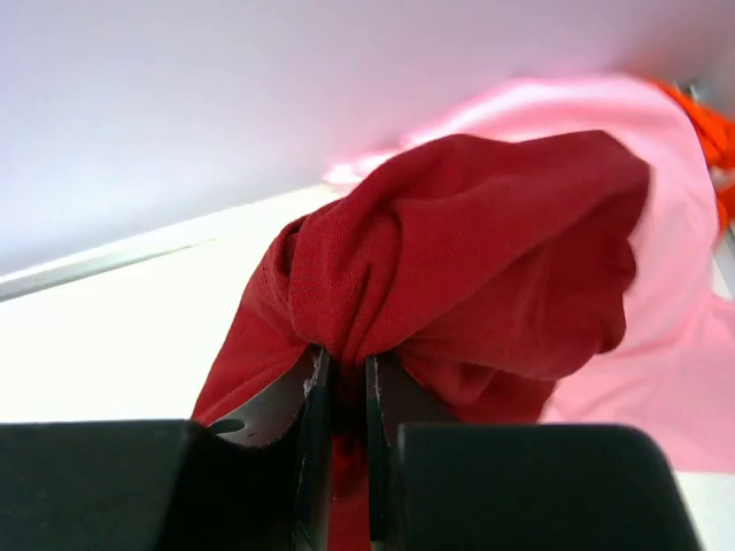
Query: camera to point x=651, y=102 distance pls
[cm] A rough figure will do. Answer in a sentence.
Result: In camera coordinates, point x=651, y=102 has a depth of 42 centimeters.
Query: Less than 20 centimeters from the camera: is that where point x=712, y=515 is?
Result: No.
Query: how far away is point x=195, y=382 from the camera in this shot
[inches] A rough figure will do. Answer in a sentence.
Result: From the lens, point x=195, y=382 is about 21 inches away.
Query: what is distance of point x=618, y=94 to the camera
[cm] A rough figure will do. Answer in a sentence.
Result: The range from the camera to point x=618, y=94 is 42 centimeters.
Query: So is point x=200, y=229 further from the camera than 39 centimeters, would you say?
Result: Yes.
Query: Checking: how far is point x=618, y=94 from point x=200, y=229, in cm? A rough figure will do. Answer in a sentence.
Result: The direct distance between point x=618, y=94 and point x=200, y=229 works out to 51 centimeters.
